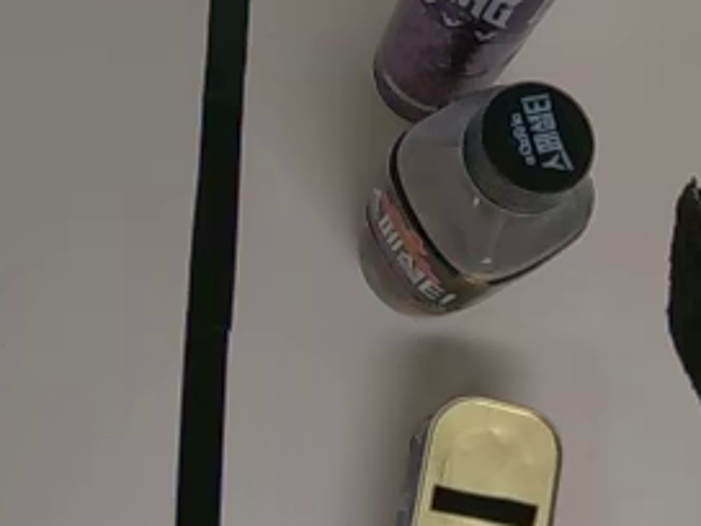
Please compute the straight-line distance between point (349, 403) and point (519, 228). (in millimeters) 151
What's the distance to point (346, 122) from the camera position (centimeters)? 48.5
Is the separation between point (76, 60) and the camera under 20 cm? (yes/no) no
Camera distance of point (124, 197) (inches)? 18.1
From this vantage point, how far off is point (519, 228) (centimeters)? 33.7
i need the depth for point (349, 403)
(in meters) 0.457
